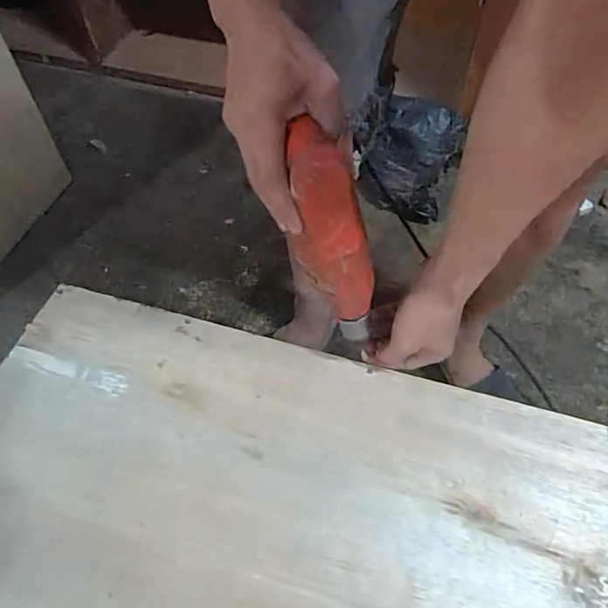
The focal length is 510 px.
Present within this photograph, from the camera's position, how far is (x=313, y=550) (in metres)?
0.45

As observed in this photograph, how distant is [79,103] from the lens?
1.20 metres

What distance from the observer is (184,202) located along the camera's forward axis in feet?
3.63

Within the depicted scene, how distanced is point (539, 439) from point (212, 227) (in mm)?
767

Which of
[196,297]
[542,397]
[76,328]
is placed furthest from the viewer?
[196,297]

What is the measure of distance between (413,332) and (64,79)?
1.11m

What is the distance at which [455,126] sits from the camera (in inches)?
45.55

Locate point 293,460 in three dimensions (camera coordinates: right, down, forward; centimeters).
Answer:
(-1.0, 14.9, 48.9)

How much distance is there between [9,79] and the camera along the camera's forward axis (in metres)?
0.93

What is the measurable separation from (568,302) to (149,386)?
0.80 m

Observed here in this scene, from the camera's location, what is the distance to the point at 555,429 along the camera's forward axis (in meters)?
0.50

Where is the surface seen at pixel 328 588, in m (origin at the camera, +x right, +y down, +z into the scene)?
(0.021, 0.236, 0.427)

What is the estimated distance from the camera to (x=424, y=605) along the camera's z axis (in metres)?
0.41

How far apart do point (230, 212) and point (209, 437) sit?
26.34 inches

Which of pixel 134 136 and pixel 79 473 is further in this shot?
pixel 134 136

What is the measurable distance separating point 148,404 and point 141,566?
0.15m

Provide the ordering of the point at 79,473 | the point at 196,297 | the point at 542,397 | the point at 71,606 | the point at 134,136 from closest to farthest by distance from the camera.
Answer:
the point at 71,606
the point at 79,473
the point at 542,397
the point at 196,297
the point at 134,136

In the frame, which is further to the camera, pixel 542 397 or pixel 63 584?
pixel 542 397

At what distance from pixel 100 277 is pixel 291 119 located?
0.74 m

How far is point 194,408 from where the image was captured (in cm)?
51.7

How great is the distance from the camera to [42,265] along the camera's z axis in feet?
3.44

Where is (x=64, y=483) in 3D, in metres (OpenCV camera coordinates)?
(-0.222, 0.166, 0.474)
